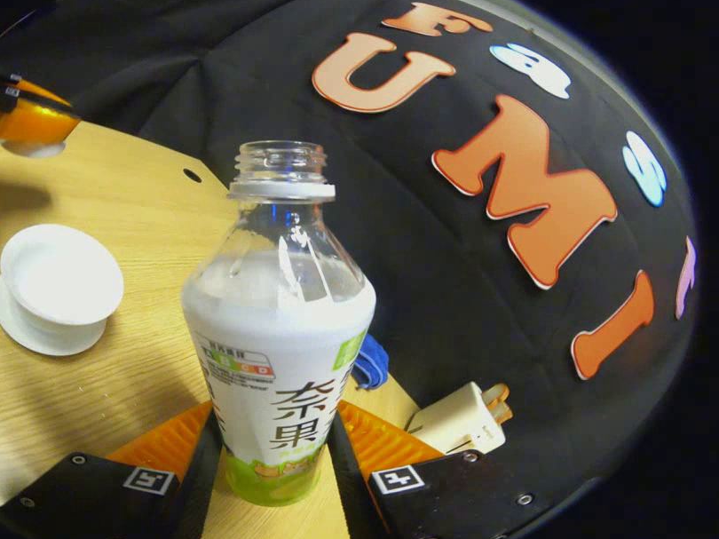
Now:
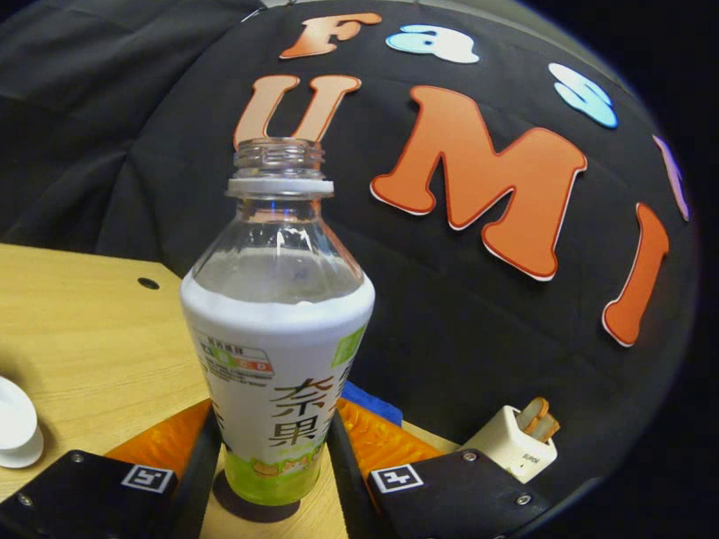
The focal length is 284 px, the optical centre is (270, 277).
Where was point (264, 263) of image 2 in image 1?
moved
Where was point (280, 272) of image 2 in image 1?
moved
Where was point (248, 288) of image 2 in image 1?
moved
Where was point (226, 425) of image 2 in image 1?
on the gripper
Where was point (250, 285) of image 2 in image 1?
moved
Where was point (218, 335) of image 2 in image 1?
on the gripper
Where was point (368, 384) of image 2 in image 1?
hidden
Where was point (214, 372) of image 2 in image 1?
on the gripper
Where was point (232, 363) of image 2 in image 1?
on the gripper
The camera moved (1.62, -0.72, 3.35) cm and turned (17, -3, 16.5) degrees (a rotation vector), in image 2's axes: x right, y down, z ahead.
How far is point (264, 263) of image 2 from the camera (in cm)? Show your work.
In image 1: it moved, so can't triangulate
Estimated depth ≈ 7.4 cm
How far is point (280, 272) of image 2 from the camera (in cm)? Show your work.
In image 1: it moved, so can't triangulate
Estimated depth ≈ 7.3 cm
